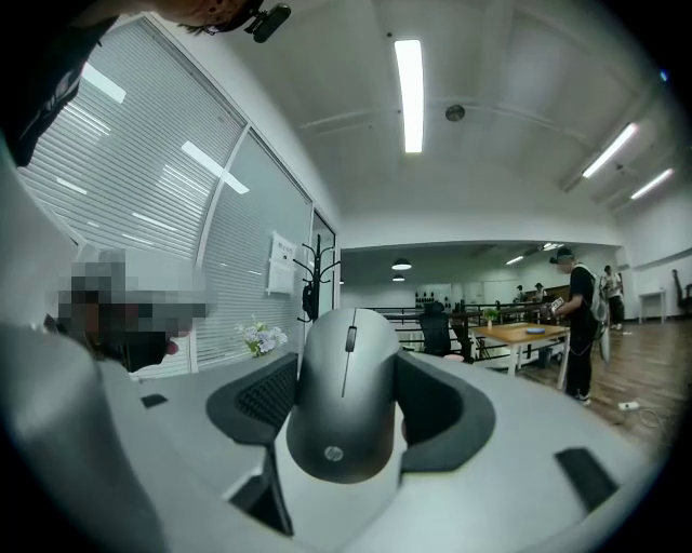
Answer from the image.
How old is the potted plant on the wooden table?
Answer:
I can't tell the plant's age from a photo.
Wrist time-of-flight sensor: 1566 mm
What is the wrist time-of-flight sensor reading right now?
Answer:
It reads 1566 mm.
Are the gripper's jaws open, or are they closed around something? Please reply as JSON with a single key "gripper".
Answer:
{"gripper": "closed around an object"}
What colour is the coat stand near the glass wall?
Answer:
The coat stand is black.
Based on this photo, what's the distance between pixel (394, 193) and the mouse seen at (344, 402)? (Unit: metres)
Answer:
3.22
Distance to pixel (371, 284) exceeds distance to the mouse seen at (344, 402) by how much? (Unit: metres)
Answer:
5.28
